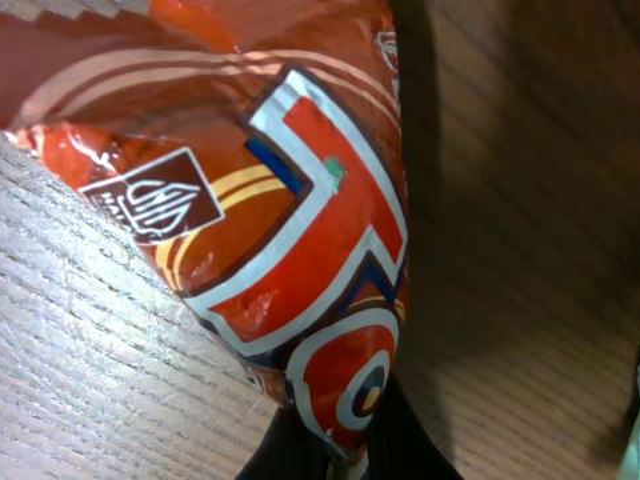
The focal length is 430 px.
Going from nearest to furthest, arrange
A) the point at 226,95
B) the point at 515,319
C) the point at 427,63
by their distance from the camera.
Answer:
the point at 226,95 < the point at 427,63 < the point at 515,319

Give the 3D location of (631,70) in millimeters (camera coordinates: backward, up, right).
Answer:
(-77, 31, 57)

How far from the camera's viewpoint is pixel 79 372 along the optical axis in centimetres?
9.9

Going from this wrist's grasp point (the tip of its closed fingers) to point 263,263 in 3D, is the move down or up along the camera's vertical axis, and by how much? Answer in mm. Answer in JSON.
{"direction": "up", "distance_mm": 31}

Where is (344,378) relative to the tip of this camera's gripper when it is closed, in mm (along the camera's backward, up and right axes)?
(29, 14, 1)

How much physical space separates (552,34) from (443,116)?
0.023m

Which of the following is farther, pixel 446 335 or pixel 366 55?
pixel 446 335

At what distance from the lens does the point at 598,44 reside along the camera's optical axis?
0.247ft

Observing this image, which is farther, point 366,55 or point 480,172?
point 480,172

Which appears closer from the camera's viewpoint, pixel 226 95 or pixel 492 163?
pixel 226 95

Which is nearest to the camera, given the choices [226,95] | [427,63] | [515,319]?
[226,95]

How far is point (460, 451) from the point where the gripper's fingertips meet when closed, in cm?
4.2

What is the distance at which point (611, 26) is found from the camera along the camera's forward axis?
0.243 feet

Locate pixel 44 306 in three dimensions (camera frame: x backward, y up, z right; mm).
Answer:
(-92, -14, -58)

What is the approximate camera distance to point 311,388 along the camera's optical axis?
6.5 centimetres

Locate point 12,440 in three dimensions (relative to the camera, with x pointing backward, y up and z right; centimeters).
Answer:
(-10.6, -4.8, -7.4)

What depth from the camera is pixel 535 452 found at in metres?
0.111

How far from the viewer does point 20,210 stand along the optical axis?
0.276ft

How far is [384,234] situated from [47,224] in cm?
6.6

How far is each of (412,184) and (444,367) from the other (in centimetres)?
4.5

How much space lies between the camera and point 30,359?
0.097m

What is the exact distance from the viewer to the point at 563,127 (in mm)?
80

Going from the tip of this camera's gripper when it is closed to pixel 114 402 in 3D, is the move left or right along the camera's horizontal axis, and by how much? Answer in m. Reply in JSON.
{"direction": "left", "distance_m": 0.051}

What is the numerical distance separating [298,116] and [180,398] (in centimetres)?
7.6

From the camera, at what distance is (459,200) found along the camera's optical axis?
0.085 meters

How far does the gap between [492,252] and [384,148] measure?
0.042 metres

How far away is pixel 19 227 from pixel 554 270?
0.360 ft
